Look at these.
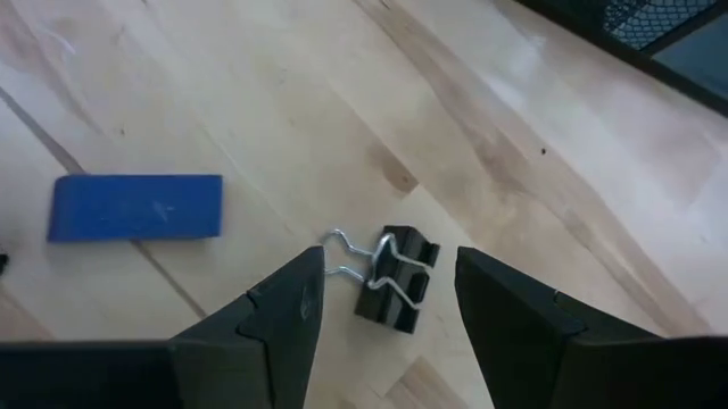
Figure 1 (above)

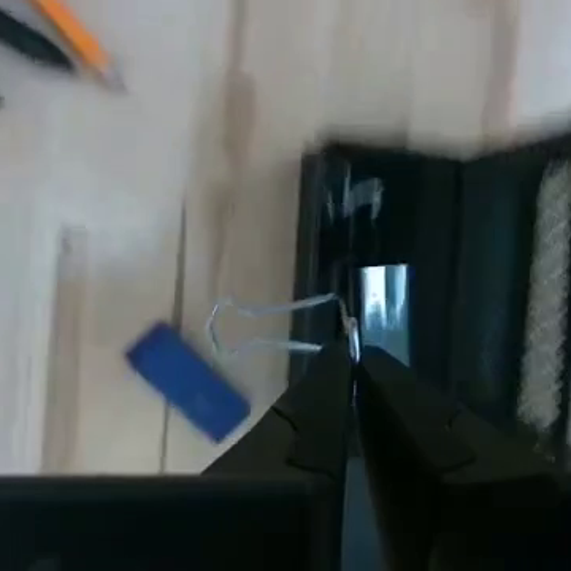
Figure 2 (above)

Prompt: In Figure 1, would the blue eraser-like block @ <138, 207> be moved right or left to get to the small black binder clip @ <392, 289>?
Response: right

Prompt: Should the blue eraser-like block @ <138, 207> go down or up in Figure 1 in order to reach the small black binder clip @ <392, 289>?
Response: down

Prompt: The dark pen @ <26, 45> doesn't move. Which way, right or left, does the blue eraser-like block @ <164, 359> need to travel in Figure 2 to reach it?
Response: left

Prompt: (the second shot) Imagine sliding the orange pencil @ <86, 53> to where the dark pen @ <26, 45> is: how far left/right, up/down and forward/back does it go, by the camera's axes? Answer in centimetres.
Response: 2.0 left, 0.1 up and 0.4 back

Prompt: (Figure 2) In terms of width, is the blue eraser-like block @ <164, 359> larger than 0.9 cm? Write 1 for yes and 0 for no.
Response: 1

